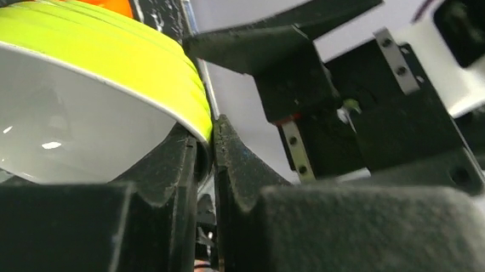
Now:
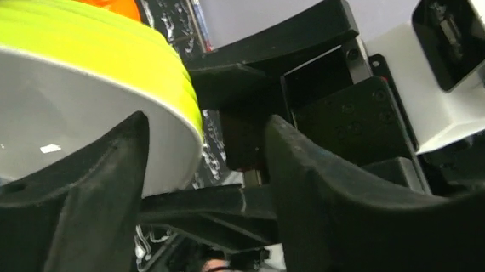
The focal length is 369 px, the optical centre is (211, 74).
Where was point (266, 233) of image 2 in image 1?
moved
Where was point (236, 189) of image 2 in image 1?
moved
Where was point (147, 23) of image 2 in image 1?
[137, 19]
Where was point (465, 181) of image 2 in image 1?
hidden
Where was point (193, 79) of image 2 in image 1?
moved
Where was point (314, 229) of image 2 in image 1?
on the gripper
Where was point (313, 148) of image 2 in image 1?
on the gripper
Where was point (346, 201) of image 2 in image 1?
on the gripper
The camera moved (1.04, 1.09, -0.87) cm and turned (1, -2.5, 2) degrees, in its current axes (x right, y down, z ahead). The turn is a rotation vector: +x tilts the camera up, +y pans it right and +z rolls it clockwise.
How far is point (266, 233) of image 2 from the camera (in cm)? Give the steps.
Match in image 1: it moved, so can't triangulate
Estimated depth ~ 17.3 cm
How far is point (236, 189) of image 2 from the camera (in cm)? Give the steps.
Match in image 1: it moved, so can't triangulate
Estimated depth ~ 15.2 cm
